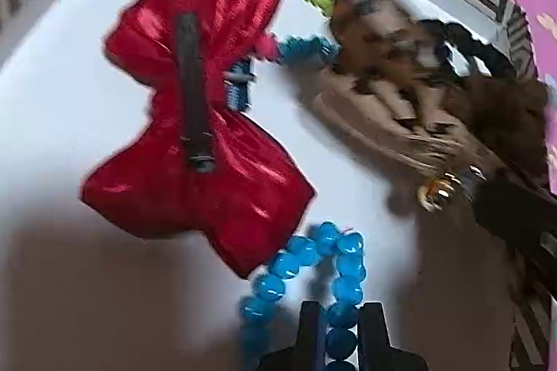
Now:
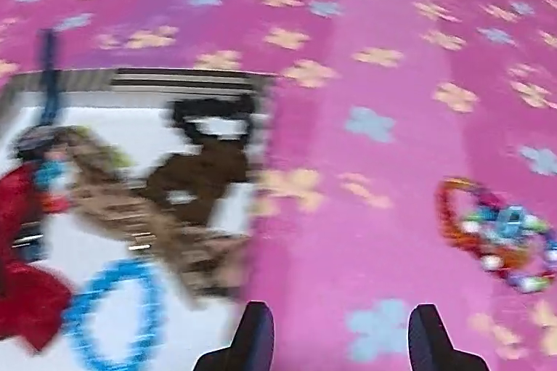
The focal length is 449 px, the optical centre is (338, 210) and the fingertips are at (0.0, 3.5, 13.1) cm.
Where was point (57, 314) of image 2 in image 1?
[286, 224]
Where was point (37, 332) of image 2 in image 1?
[257, 240]
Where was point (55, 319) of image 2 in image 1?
[286, 225]
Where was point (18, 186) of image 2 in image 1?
out of view
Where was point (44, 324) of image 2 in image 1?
[273, 232]
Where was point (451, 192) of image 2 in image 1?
out of view
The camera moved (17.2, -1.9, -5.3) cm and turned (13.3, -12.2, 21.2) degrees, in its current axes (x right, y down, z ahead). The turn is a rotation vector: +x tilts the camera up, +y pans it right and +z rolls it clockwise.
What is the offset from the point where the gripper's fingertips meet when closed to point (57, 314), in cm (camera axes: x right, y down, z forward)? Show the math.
In image 1: (286, 224)
Lens distortion: too large to triangulate
Estimated depth ≈ 20.0 cm
Right of the camera ≈ -15.0 cm
Down from the camera ≈ 5.5 cm
From the fingertips = (right, down, depth) - fingertips = (-15.0, 5.5, 20.0) - (0.0, 3.5, 13.1) = (-15.0, 2.0, 6.9) cm
Would closing now pinch that exact spot? no
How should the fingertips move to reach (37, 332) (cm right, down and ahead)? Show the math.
In image 1: (257, 240)
Lens distortion: too large to triangulate
Estimated depth ≈ 19.0 cm
Right of the camera ≈ -15.7 cm
Down from the camera ≈ 6.4 cm
From the fingertips = (right, down, depth) - fingertips = (-15.7, 6.4, 19.0) - (0.0, 3.5, 13.1) = (-15.7, 2.9, 5.9) cm
Would closing now pinch that exact spot? no
